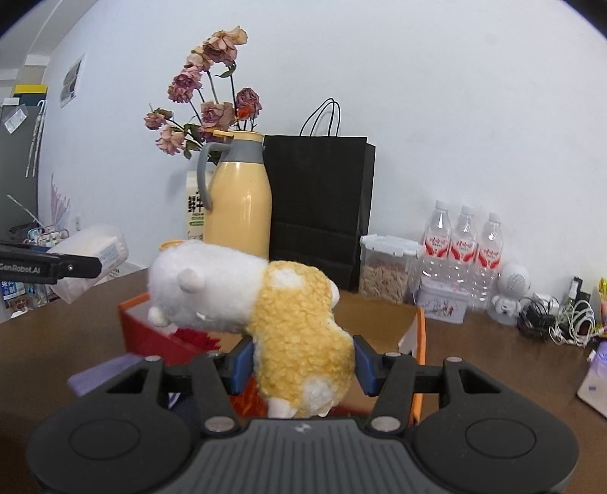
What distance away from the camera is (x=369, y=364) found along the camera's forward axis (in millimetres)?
99

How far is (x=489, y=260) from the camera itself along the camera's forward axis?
1.660 feet

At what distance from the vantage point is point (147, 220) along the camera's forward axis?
38.14 inches

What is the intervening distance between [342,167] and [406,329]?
1.103 feet

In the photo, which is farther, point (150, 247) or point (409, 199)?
point (150, 247)

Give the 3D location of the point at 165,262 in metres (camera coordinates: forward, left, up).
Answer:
(0.129, 0.070, 0.006)

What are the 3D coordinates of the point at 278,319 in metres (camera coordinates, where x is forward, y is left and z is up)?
(0.125, 0.012, -0.020)

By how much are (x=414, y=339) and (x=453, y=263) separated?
313mm

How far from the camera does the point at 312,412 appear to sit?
0.110 metres

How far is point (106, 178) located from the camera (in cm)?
104.3

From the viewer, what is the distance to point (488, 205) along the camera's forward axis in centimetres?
52.5

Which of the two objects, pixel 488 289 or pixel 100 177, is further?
pixel 100 177

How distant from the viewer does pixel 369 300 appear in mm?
396

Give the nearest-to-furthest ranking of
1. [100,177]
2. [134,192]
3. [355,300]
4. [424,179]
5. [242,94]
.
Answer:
[355,300] < [242,94] < [424,179] < [134,192] < [100,177]

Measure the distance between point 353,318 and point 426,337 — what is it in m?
0.145

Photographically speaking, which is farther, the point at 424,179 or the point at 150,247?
the point at 150,247

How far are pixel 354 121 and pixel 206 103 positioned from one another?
0.348 m

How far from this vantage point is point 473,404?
0.057 meters

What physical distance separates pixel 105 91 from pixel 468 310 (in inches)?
69.62

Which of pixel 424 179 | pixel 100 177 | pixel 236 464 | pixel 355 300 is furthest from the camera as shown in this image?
pixel 100 177

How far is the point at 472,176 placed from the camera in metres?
0.525

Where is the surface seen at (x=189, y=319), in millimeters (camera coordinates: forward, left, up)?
(130, 57, -22)

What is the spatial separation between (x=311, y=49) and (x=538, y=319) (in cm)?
86.3
